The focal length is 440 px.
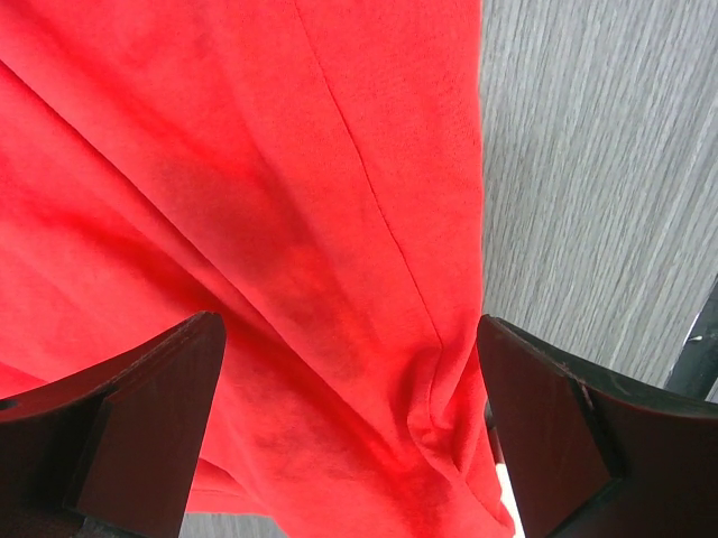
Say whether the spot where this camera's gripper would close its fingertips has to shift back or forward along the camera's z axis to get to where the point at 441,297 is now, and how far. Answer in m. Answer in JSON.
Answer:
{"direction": "forward", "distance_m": 0.026}

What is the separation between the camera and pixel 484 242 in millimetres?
181

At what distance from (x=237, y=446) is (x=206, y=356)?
84 mm

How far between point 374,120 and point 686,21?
10.7 centimetres

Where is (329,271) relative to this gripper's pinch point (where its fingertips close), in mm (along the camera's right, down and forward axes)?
(-9, -18, 27)

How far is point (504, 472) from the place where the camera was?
0.682 ft

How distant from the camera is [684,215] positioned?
173 millimetres

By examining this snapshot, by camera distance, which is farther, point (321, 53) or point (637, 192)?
point (637, 192)

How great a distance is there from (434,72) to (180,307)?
0.132 meters

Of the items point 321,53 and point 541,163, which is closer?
point 321,53

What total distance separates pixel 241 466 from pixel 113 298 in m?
0.096

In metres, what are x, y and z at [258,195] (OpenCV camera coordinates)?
(-0.038, -0.029, 0.166)

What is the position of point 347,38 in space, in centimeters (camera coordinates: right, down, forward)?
(-0.4, -7.6, 14.3)

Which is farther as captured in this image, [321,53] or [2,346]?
[2,346]

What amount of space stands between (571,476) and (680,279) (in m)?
0.141

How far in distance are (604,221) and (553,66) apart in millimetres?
64

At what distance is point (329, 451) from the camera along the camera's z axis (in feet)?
0.621

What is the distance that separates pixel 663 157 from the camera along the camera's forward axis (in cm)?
16.3

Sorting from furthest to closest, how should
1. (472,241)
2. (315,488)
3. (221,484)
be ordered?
(221,484) > (315,488) > (472,241)

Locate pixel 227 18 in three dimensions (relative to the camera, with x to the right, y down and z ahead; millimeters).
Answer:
(-43, -81, 140)

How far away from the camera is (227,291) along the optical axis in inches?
7.13

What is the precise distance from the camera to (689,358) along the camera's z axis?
212mm

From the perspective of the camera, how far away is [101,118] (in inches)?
6.05

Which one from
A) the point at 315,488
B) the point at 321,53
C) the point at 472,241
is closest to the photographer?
the point at 321,53

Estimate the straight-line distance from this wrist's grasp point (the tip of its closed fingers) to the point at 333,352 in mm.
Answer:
37

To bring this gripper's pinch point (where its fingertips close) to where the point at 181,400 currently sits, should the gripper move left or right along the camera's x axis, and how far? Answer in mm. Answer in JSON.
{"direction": "left", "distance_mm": 43}

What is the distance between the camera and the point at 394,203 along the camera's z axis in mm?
163
